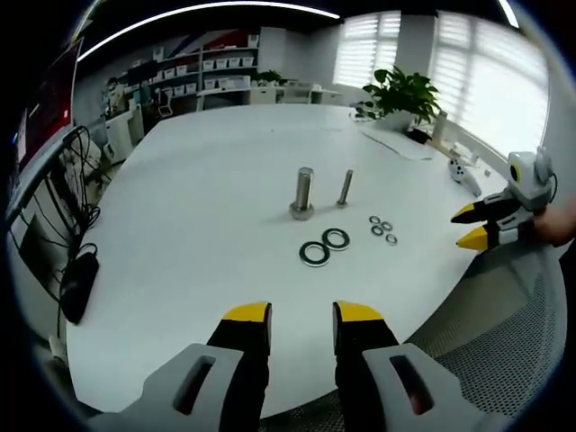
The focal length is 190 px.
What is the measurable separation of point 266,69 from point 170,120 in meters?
4.222

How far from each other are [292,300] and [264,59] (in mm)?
5124

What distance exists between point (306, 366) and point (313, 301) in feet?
0.218

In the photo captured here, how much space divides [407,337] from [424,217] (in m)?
0.228

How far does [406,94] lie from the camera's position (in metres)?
0.681

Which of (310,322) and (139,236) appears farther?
(139,236)

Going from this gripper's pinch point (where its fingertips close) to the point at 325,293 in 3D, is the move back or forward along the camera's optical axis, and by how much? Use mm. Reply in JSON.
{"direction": "forward", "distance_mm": 57}

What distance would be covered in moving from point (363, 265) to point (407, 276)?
61 millimetres

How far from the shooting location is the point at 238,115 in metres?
0.712

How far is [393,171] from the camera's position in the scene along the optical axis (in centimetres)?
41.8

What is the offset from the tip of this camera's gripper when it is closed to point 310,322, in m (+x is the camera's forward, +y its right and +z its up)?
(0.034, 0.012, -0.045)

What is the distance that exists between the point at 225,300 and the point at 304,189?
157 millimetres

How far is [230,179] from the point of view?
319mm

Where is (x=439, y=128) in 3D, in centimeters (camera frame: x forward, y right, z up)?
(85.6, 88.2, 57.5)

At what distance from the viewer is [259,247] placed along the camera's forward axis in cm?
21.8

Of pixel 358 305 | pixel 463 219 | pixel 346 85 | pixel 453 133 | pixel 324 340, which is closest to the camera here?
pixel 358 305

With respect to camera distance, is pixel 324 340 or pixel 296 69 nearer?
pixel 324 340

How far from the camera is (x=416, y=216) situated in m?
0.292

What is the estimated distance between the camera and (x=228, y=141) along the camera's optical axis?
459 millimetres

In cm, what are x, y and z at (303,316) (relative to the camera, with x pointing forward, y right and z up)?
(16.2, 0.4, -9.0)

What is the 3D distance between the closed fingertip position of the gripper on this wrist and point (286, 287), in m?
0.063

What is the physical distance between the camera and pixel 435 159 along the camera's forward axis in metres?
0.586

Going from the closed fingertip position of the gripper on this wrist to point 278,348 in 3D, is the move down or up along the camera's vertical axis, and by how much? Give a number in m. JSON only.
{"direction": "down", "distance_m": 0.061}

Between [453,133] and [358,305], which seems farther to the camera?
[453,133]

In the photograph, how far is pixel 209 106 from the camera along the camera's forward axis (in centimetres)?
358.9

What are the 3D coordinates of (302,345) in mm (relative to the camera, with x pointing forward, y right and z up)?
(141, 3, -110)

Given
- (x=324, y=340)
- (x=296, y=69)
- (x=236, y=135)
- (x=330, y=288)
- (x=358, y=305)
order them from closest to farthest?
(x=358, y=305) < (x=324, y=340) < (x=330, y=288) < (x=236, y=135) < (x=296, y=69)
